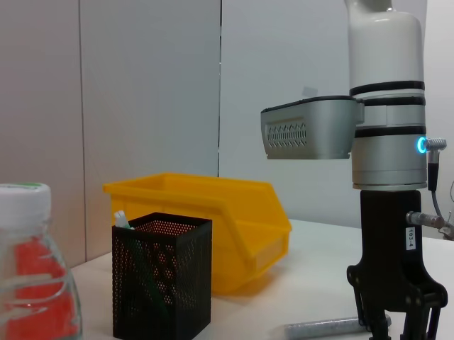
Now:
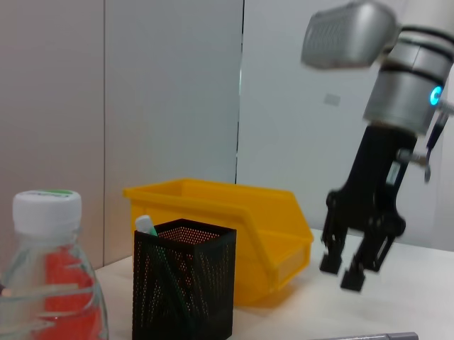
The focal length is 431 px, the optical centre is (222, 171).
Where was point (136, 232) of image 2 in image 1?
[114, 227]
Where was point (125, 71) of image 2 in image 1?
[102, 66]
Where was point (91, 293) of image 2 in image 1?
[62, 282]
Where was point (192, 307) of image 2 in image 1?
[170, 297]
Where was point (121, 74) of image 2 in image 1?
[98, 70]
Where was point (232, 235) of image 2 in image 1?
[208, 226]
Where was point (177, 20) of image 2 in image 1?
[154, 15]
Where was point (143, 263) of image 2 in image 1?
[121, 256]
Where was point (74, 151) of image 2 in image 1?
[52, 147]
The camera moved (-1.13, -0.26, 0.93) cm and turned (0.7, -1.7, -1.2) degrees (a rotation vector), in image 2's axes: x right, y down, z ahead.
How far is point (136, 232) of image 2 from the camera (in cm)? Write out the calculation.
Match in image 1: (114, 227)
Lens distortion: small
Corrected for the turn = (114, 227) rotated by (-0.7, 1.7, 1.2) degrees = (126, 230)
Shift in x = 126 - 136 = -10 px
Pixels from centre = 126 - 222 = -96 px
Depth = (focal length × move right - pixels from centre × move ahead) / shift = (431 × (-1.13) - (-96) × 0.93) / (-10) = (-487.03 - (-89.28)) / (-10) = -397.75 / (-10) = 39.8 cm
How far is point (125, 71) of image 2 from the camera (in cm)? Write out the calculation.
Match in image 1: (102, 66)
Lens distortion: small
Corrected for the turn = (102, 66) rotated by (-0.7, 1.7, 1.2) degrees = (118, 70)
Shift in x = 118 - 125 = -7 px, too small to triangulate
Estimated depth ≈ 61.4 cm
